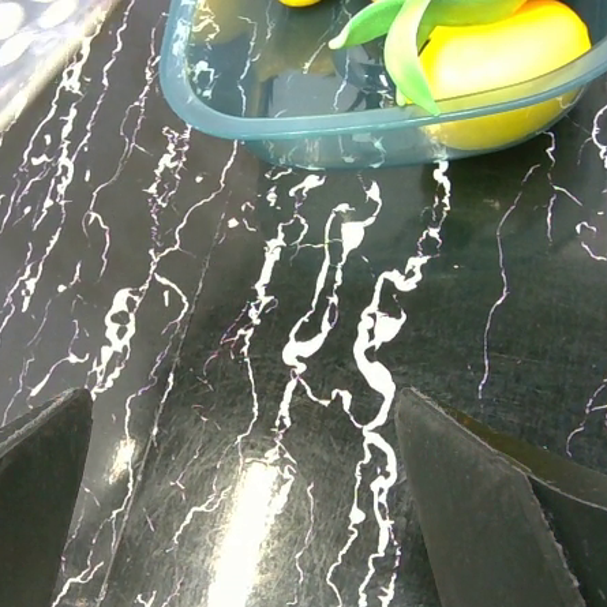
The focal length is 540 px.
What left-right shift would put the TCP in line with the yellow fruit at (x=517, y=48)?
Approximately 12.1 centimeters to the right.
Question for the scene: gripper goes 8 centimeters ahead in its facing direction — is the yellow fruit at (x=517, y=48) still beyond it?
yes
